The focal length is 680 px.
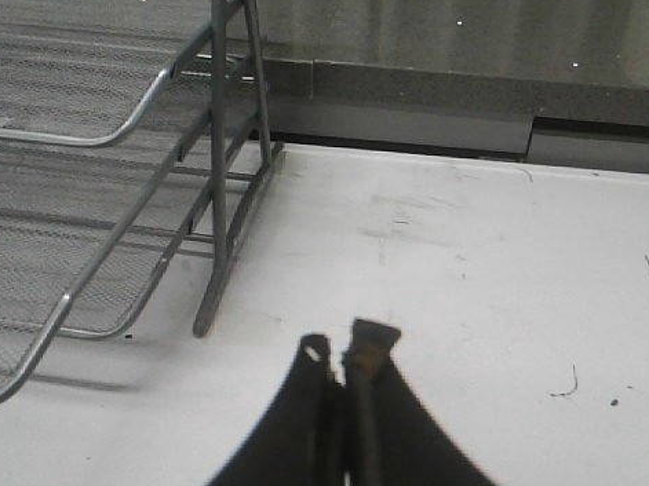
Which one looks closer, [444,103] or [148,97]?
[148,97]

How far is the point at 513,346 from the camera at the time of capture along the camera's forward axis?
47.8 cm

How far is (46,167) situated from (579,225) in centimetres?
49.1

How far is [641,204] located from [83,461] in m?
0.520

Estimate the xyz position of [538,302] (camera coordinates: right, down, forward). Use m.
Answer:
(0.162, 0.045, 0.518)

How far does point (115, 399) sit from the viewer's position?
42.9 centimetres

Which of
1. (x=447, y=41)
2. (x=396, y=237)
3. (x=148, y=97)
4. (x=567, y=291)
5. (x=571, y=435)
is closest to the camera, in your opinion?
(x=148, y=97)

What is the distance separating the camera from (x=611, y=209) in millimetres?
628

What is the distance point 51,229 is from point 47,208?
0.029 meters

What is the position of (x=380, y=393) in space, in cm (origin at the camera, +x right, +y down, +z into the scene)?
(0.7, 2.0, 9.1)

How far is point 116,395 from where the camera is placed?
431 millimetres

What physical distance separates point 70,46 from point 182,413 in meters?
0.277

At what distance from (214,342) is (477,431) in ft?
0.598

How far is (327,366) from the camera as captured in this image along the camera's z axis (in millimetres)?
101

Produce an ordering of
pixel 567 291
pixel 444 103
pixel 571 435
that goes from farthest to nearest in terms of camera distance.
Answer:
pixel 444 103 → pixel 567 291 → pixel 571 435

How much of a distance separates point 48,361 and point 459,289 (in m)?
0.296

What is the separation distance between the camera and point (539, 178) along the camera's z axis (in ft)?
2.202

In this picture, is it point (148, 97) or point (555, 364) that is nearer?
point (148, 97)

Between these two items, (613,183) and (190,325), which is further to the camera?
(613,183)

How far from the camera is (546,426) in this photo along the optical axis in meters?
0.423

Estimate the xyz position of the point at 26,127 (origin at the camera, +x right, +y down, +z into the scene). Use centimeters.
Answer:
(-16.8, -6.5, 38.3)

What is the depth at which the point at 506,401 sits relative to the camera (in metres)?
0.439

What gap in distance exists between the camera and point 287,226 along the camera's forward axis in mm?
590
